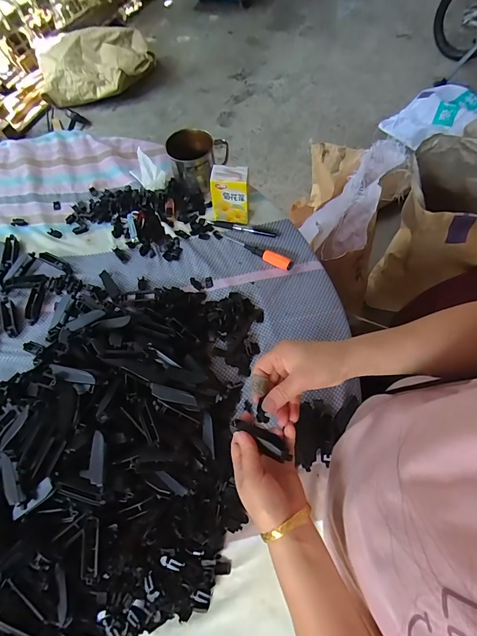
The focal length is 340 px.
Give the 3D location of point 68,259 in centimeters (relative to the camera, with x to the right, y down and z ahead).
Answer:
(-33.1, -11.3, 67.1)

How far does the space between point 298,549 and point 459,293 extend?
1.00 meters

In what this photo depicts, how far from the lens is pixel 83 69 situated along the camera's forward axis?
2216 mm

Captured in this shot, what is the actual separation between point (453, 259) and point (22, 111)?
2.62 meters

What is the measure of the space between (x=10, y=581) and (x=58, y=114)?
8.558ft

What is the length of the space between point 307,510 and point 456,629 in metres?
0.18

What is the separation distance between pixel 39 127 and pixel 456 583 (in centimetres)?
291.7

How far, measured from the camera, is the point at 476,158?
1035mm

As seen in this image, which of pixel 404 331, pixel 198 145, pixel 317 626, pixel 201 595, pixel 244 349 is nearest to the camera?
pixel 317 626

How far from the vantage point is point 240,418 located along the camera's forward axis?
40.1 cm

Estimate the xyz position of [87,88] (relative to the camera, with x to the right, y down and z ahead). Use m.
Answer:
(-0.965, -1.470, 2.206)

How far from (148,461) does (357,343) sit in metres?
0.30

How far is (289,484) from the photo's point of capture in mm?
366

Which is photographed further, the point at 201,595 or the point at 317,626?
the point at 201,595

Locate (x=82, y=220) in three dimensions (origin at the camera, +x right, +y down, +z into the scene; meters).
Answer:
(-0.322, -0.201, 0.711)

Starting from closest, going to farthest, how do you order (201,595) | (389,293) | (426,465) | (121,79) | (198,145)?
(426,465)
(201,595)
(198,145)
(389,293)
(121,79)

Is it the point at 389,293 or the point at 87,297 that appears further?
the point at 389,293

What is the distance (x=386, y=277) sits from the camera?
1.41m

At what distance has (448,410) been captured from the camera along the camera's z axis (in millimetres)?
260

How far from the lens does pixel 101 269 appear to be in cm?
65.5

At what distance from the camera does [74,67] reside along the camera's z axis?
7.137 ft

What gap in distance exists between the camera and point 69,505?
0.44 m

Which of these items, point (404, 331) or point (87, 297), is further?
point (87, 297)
